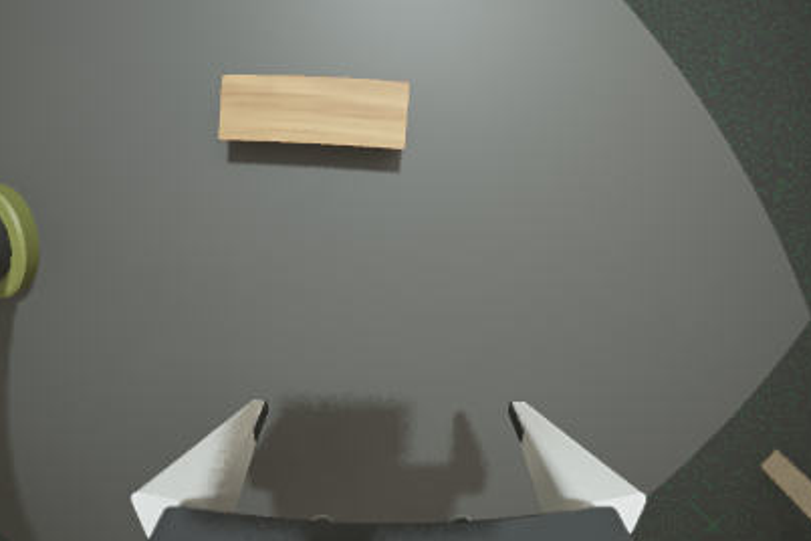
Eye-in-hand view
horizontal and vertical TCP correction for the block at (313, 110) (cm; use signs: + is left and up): [4.0, 12.2]
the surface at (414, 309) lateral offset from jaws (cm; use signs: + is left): -1.8
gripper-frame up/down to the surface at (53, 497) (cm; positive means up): -24.0
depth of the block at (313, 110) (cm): 23.3
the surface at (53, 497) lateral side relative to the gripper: left
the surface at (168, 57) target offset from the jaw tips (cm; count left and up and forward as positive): [14.0, 16.3, 11.7]
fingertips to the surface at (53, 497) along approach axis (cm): 10.9
